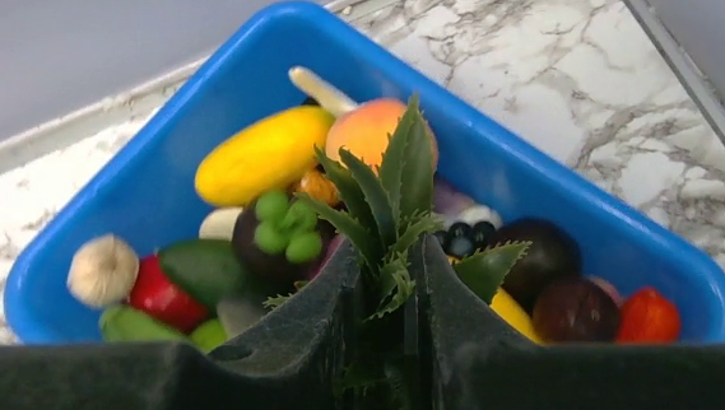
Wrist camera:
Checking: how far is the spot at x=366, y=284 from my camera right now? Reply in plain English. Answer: The depth of the spot at x=366, y=284 is 12.5 centimeters.
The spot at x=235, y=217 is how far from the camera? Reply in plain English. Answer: In this image, the depth of the spot at x=235, y=217 is roughly 42.0 centimeters.
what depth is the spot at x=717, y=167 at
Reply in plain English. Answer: Along the camera's viewing axis, the spot at x=717, y=167 is 43.0 centimeters out.
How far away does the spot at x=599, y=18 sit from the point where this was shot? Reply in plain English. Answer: The spot at x=599, y=18 lies at roughly 50.0 centimeters from the camera.
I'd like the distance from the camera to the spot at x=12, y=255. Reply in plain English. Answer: The spot at x=12, y=255 sits 56.5 centimeters from the camera.
